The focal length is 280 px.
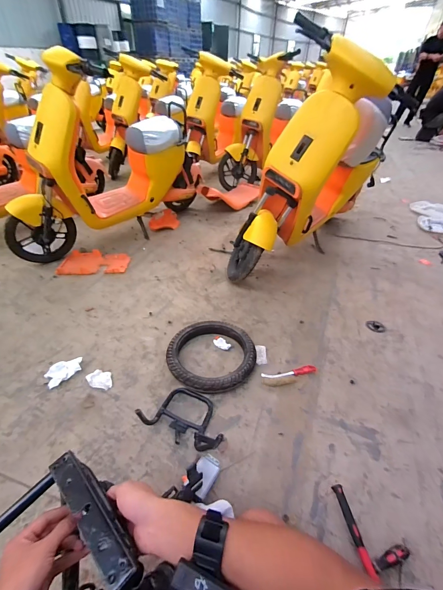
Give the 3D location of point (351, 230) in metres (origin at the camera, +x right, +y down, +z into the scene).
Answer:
(0.946, -0.467, 2.116)

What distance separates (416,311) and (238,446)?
1.113m

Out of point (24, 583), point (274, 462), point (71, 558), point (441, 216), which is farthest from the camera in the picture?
point (441, 216)

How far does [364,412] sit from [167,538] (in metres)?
0.899

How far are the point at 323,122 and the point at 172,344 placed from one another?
3.536 feet

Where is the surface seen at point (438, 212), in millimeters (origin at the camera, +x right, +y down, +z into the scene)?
(1662, -625, 2243)

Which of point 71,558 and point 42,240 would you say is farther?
point 42,240

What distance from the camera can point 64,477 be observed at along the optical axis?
1.320ft

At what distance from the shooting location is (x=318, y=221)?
1.811 metres

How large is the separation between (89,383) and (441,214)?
8.698 ft

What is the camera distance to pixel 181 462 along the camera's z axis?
0.858m

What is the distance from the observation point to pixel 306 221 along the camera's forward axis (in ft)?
4.728

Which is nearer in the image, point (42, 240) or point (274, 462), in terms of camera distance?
point (274, 462)

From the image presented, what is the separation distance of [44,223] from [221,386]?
4.228 ft

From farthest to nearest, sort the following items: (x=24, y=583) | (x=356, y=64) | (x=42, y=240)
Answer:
(x=42, y=240)
(x=356, y=64)
(x=24, y=583)

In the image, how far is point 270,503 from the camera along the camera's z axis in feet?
2.617

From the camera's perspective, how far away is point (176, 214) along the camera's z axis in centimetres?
220.8

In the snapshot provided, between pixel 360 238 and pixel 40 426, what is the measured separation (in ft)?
6.927

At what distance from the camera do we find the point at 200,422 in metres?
0.948

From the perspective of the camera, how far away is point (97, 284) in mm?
1568

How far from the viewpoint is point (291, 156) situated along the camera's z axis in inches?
49.16

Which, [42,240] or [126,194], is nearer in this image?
[42,240]

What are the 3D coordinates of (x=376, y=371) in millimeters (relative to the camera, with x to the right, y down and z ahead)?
(622, 309, 1150)
